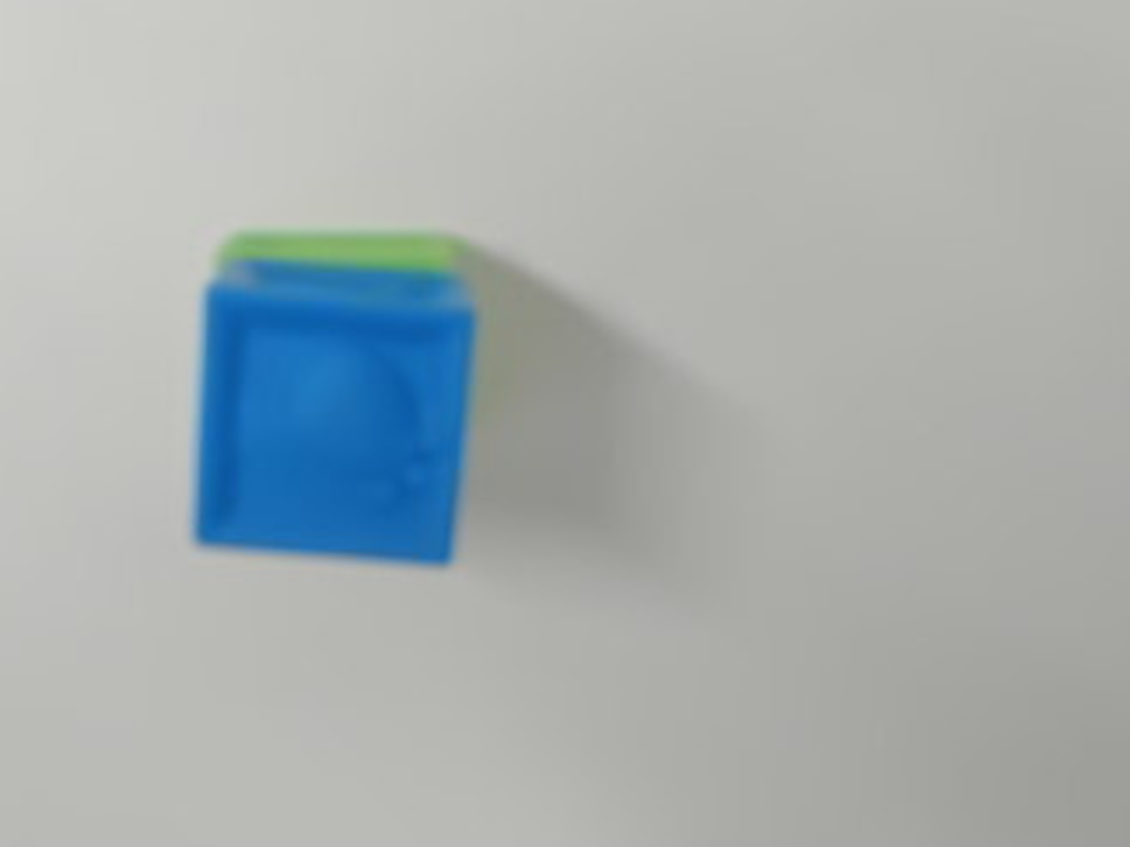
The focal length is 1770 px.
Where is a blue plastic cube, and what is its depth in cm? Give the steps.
Pixel: (337, 372)
Edges: (204, 402), (462, 420)
Size in the image = sqrt((462 - 204)**2 + (420 - 402)**2) = 259 px
Physical size ~ 5.2 cm
Depth = focal length * physical size / size in the image = 1770 * 5.2 / 259 = 35.5 cm
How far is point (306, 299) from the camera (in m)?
0.35
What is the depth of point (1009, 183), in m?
0.44
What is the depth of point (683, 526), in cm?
46.4
